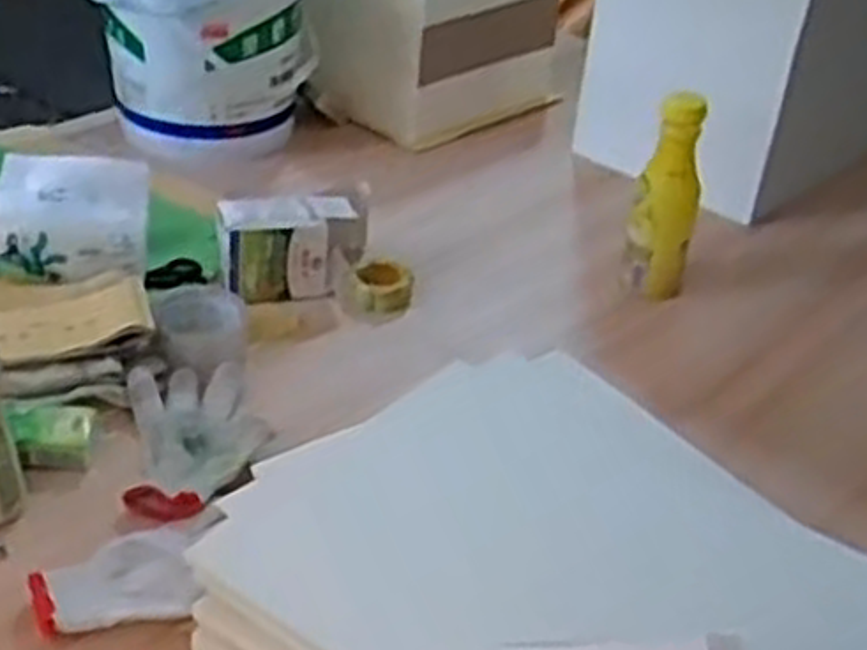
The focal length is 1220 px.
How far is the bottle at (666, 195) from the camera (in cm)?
119.4
